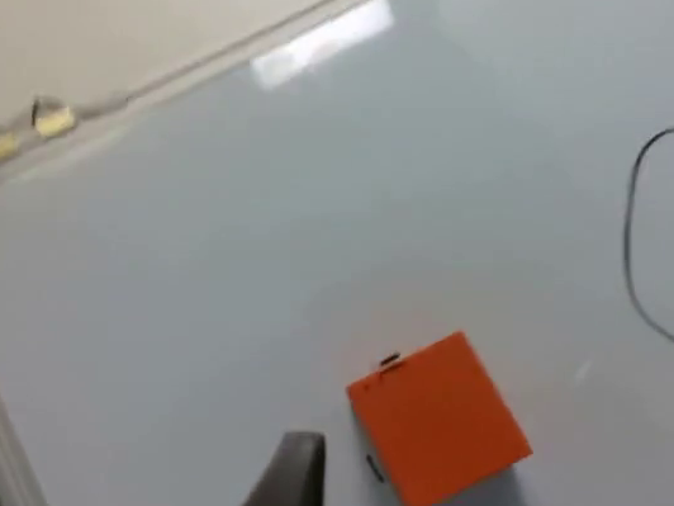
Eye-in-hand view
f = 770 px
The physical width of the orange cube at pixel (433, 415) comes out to 0.05 metres.
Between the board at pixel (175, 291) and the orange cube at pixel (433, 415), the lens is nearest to the orange cube.
